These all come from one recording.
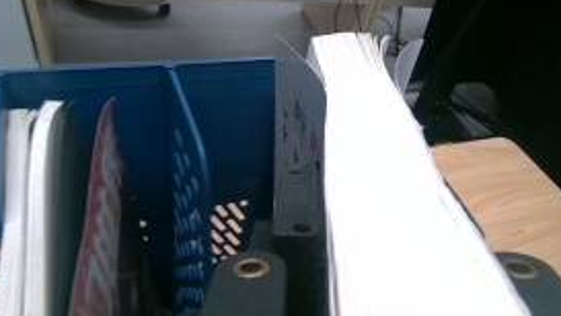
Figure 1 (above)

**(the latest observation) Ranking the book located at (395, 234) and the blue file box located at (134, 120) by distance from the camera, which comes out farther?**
blue file box

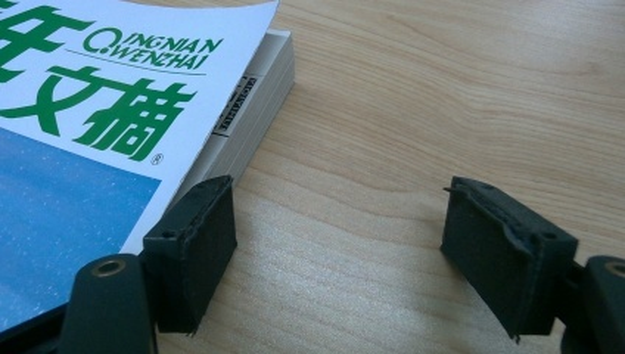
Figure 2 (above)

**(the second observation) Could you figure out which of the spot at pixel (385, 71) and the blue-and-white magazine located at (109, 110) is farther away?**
spot at pixel (385, 71)

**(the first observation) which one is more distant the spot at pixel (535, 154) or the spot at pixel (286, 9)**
spot at pixel (286, 9)

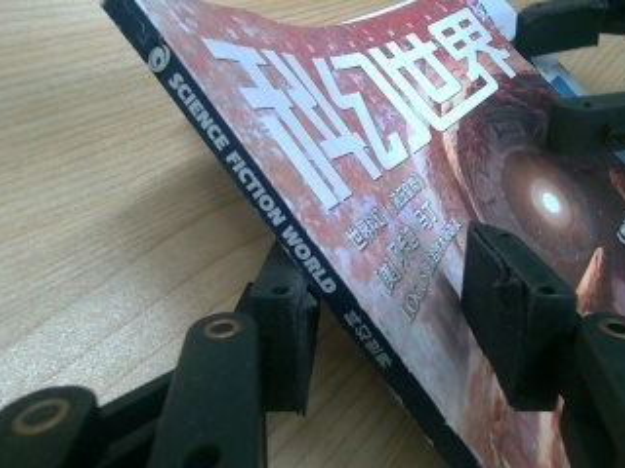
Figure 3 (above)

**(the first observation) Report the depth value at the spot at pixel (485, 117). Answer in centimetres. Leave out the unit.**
179

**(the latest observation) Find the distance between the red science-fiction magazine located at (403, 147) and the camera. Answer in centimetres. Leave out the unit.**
14

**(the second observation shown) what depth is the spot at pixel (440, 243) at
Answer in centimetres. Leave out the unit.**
11

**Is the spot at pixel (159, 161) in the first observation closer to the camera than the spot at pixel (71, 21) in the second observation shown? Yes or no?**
no

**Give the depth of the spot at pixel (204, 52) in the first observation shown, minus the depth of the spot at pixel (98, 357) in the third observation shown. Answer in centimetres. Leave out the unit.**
177

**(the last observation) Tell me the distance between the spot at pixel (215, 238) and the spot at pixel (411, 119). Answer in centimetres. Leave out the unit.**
8

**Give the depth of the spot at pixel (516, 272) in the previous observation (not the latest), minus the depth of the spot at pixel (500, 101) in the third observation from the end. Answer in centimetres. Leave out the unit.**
-169

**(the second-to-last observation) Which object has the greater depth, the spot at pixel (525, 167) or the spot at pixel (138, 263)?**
spot at pixel (525, 167)

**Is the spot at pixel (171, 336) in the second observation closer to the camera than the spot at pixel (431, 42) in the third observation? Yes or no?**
yes

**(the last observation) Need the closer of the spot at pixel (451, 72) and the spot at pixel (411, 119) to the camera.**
spot at pixel (411, 119)

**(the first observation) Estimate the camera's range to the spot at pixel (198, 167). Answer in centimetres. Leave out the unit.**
22

